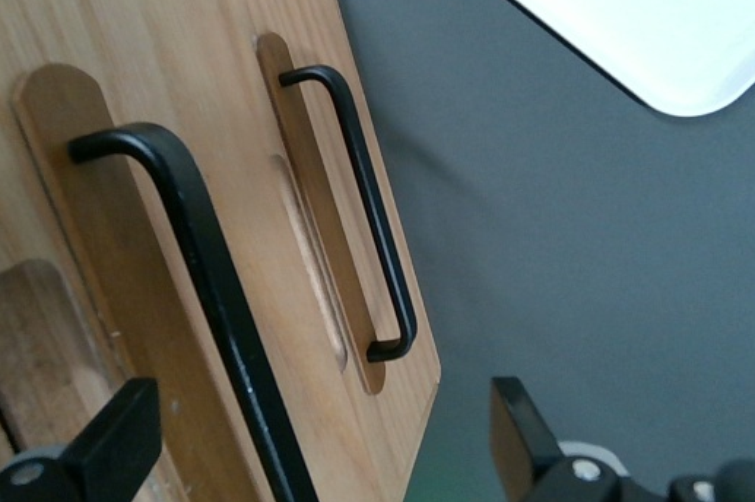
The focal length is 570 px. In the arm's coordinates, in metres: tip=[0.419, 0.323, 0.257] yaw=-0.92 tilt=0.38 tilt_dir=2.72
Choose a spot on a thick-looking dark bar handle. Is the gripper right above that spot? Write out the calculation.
Thick-looking dark bar handle: pixel (381, 350)
Spot straight below the gripper: (471, 154)
Gap right in the picture ≈ -0.026 m
Gap up in the picture ≈ -0.084 m
Picture right, in the arm's axes = (cos(yaw), sin(yaw)) = (cos(-0.92), sin(-0.92)) = (0.606, -0.796)
Picture up, in the arm's axes = (-sin(yaw), cos(yaw)) = (0.796, 0.606)
Move = gap right · picture right + gap up · picture up = -0.026 · (0.606, -0.796) + (-0.084) · (0.796, 0.606) = (-0.083, -0.030) m
Target = tip + move = (0.419, 0.323) + (-0.083, -0.030) = (0.336, 0.293) m
Distance to move = √((-0.083)² + (-0.030)²) = 0.088 m
Lined up (within 0.02 m)? 0.088 ≥ 0.02, so no
